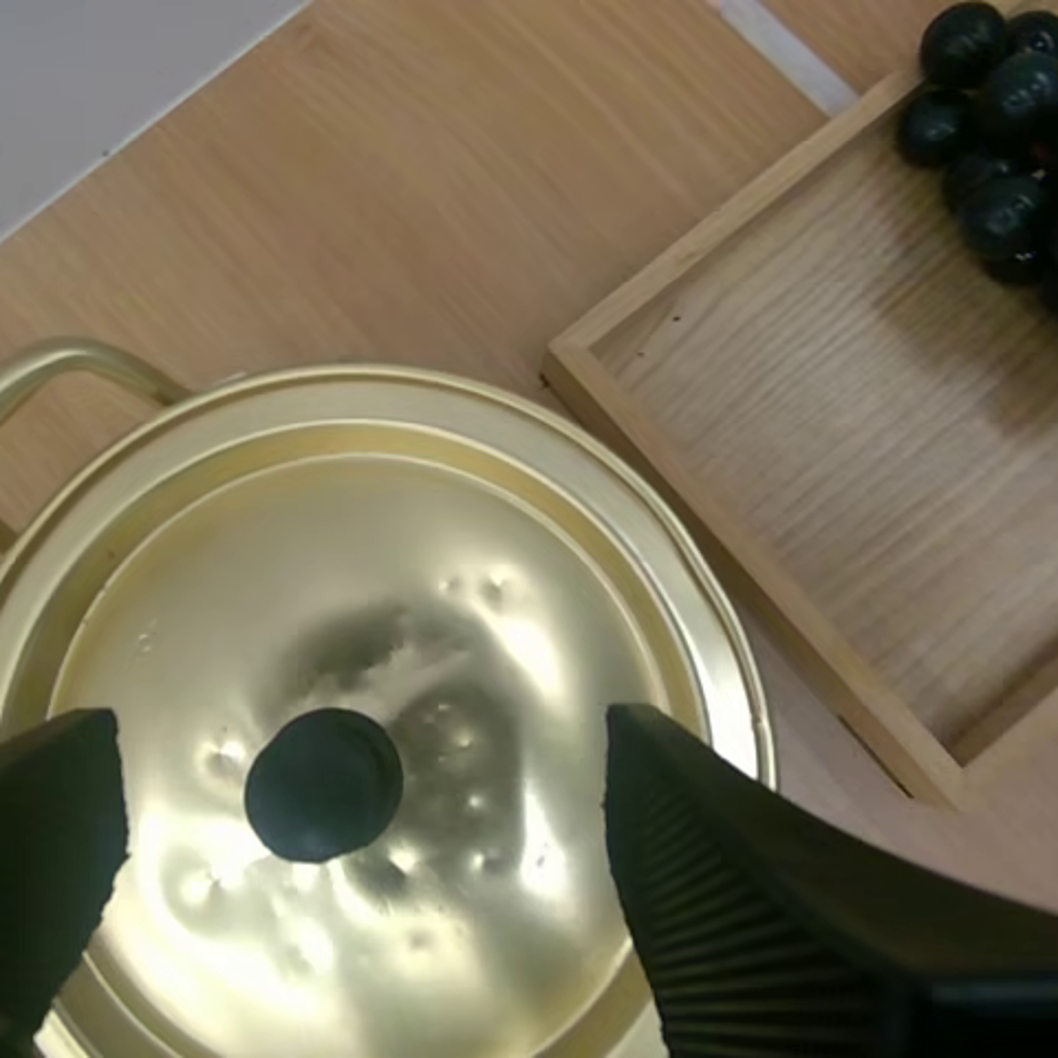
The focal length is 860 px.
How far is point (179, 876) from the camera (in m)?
0.173
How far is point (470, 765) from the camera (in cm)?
17.1
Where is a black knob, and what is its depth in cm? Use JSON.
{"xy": [322, 792], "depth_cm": 14.7}
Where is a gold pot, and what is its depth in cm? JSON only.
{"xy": [402, 545], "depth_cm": 18.4}
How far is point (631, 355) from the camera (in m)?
0.251
